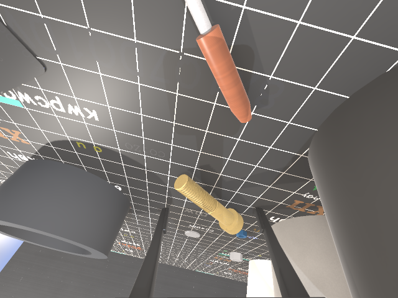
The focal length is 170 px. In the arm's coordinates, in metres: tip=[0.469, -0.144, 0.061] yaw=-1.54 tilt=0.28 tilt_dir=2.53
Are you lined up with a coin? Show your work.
Coin: pixel (192, 234)
Going straight down, the gripper lands at: (212, 200)
Gap right in the picture ≈ -0.021 m
Gap up in the picture ≈ -0.094 m
Picture right, in the arm's axes = (cos(yaw), sin(yaw)) = (cos(-1.54), sin(-1.54)) = (0.031, -1.000)
Picture up, in the arm's axes = (-sin(yaw), cos(yaw)) = (1.000, 0.031)
Move = gap right · picture right + gap up · picture up = -0.021 · (0.031, -1.000) + (-0.094) · (1.000, 0.031) = (-0.095, 0.018) m
New position = tip + move = (0.469, -0.144) + (-0.095, 0.018) = (0.374, -0.126) m
Distance to move = √((-0.095)² + 0.018²) = 0.097 m
Lined up (within 0.02 m)? 0.097 ≥ 0.02, so no
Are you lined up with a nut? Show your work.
Nut: pixel (242, 234)
Going straight down, the gripper lands at: (212, 200)
Gap right in the picture ≈ 0.034 m
Gap up in the picture ≈ -0.055 m
Picture right, in the arm's axes = (cos(yaw), sin(yaw)) = (cos(-1.54), sin(-1.54)) = (0.031, -1.000)
Picture up, in the arm's axes = (-sin(yaw), cos(yaw)) = (1.000, 0.031)
Move = gap right · picture right + gap up · picture up = 0.034 · (0.031, -1.000) + (-0.055) · (1.000, 0.031) = (-0.054, -0.036) m
New position = tip + move = (0.469, -0.144) + (-0.054, -0.036) = (0.415, -0.180) m
Distance to move = √((-0.054)² + (-0.036)²) = 0.065 m
Lined up (within 0.02 m)? 0.065 ≥ 0.02, so no
